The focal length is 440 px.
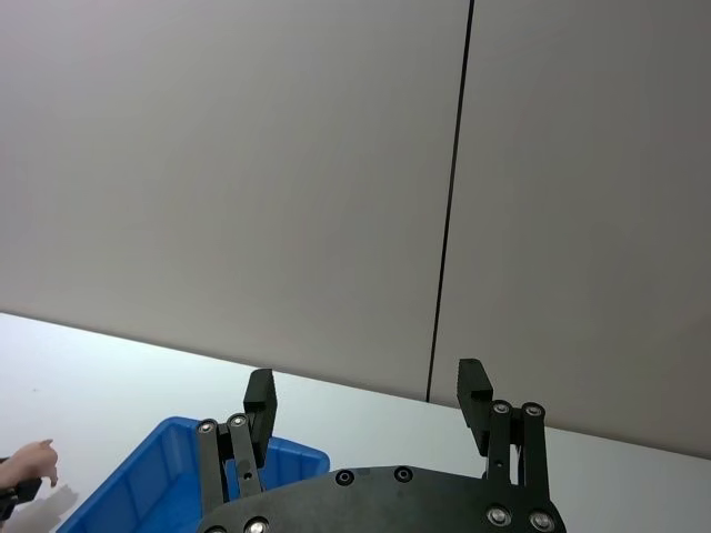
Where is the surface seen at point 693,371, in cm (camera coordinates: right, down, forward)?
(36.2, 11.1, 46.1)

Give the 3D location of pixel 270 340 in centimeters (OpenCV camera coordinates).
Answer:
(-11.7, 10.3, 61.5)

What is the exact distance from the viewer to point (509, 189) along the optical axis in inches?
17.77

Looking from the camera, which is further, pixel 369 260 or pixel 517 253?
pixel 369 260

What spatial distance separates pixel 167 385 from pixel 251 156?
0.327 m

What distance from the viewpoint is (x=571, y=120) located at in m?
0.411

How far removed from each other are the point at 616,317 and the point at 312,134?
1.263ft

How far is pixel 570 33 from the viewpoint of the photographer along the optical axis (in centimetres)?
38.7

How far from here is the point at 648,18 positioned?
1.201 feet

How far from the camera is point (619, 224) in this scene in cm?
43.0

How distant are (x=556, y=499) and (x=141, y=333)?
1.971ft

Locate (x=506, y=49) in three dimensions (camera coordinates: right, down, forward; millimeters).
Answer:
(143, -204, 407)

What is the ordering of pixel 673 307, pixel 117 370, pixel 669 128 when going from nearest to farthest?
pixel 669 128 → pixel 673 307 → pixel 117 370

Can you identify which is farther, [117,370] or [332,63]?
[117,370]

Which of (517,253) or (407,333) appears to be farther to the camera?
(407,333)

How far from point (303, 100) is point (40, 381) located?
0.515m

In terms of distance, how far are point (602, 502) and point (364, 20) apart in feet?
1.789

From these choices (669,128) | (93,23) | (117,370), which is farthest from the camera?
(117,370)

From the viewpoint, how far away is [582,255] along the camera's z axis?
0.453 meters

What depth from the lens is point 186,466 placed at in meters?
0.449

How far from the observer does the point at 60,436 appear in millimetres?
508

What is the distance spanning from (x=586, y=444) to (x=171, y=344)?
1.904 ft

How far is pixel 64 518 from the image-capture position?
1.388ft
